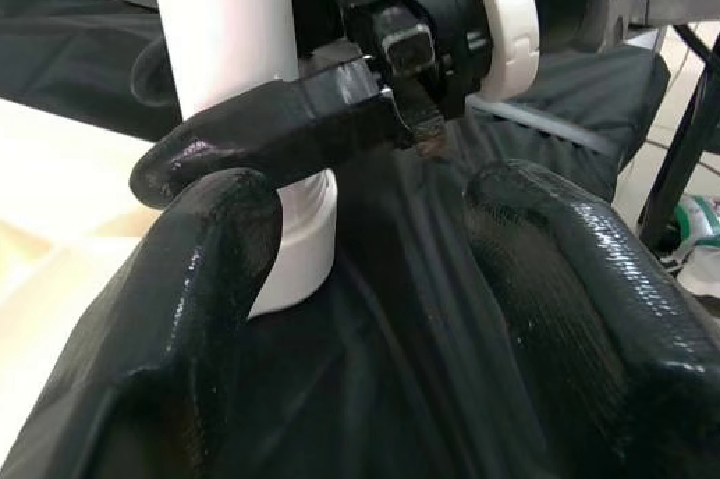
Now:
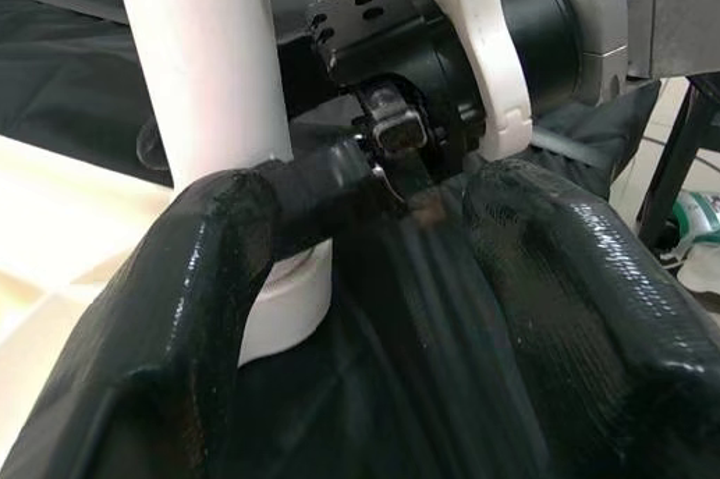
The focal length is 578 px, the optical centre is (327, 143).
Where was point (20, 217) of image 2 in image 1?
[27, 181]
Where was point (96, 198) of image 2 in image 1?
[104, 164]
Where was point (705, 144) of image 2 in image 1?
[709, 146]
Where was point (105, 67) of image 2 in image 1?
[113, 43]
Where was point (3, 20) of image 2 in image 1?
out of view
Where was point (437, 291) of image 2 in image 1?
[443, 264]
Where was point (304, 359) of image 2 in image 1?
[308, 326]
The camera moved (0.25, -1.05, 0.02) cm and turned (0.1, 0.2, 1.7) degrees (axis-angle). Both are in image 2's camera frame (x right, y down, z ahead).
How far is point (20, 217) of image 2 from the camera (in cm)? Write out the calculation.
Match in image 1: (27, 181)
Lens distortion: small
Corrected for the turn = (27, 181) rotated by (-0.1, -0.2, -1.7) degrees = (26, 191)
Shift in y = 191 - 217 = -26 px
Pixels from centre = 191 - 143 = 48 px
Depth = (focal length * move down - pixels from centre * move ahead) / shift = (578 * (-1.05) - 48 * 0.02) / (-26) = (-606.9 - 0.96) / (-26) = -607.86 / (-26) = 23.4 cm
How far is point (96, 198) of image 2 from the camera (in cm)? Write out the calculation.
Match in image 1: (104, 164)
Lens distortion: small
Corrected for the turn = (104, 164) rotated by (-0.1, -0.2, -1.7) degrees = (102, 172)
Shift in y = 172 - 198 = -26 px
Pixels from centre = 172 - 143 = 29 px
Depth = (focal length * move down - pixels from centre * move ahead) / shift = (578 * (-1.05) - 29 * 0.02) / (-26) = (-606.9 - 0.58) / (-26) = -607.48 / (-26) = 23.4 cm
